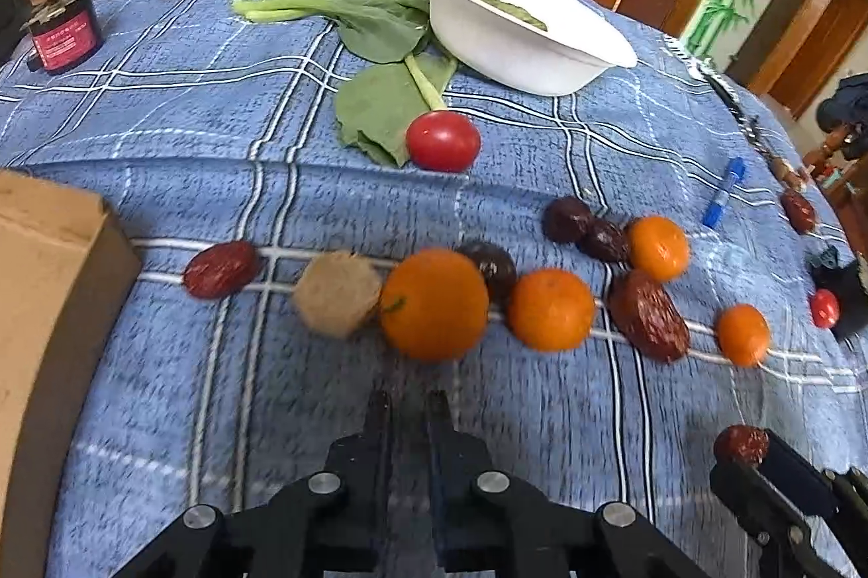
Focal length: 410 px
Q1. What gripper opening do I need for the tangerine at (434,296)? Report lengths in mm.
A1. 34 mm.

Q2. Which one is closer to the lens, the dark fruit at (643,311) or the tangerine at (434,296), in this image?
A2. The tangerine.

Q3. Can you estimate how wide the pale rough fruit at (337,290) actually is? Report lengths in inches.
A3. 1.1 in.

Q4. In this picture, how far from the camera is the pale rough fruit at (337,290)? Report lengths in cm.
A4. 13.0 cm.

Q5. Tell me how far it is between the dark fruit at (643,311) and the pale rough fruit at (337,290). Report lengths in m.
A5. 0.119 m.

